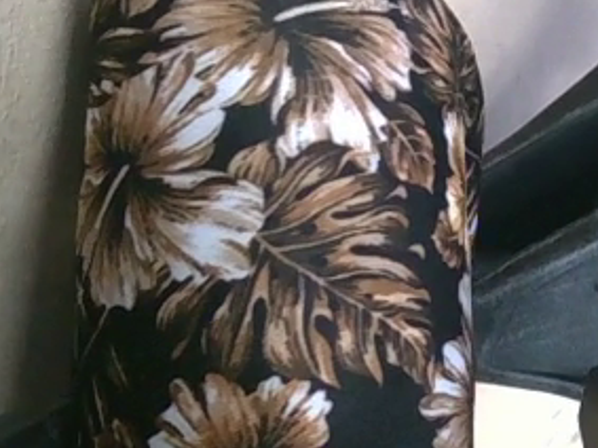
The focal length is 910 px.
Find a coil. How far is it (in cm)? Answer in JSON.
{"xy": [269, 269], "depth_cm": 10.7}
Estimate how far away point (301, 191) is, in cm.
10.8
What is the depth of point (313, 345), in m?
0.107
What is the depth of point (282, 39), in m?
0.108
